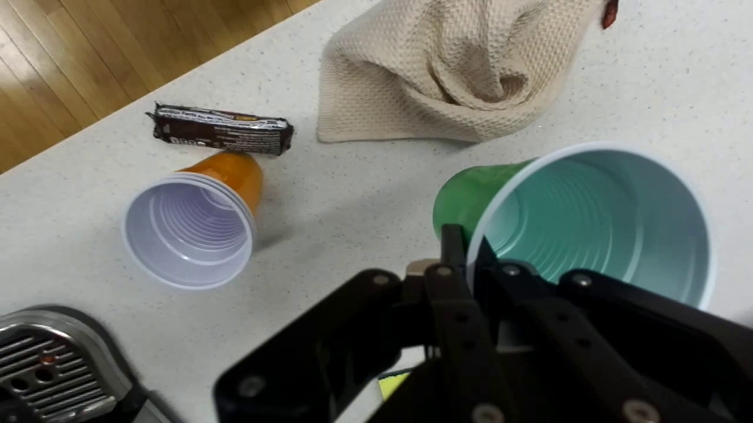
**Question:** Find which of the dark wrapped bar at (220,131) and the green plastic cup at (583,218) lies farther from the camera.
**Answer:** The dark wrapped bar sits farther back.

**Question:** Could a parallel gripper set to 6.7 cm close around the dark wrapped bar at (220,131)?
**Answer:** yes

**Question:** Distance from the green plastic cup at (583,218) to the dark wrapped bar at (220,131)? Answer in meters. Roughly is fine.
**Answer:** My estimate is 0.32 m.

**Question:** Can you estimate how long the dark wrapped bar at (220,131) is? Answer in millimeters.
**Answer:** Probably 123 mm.

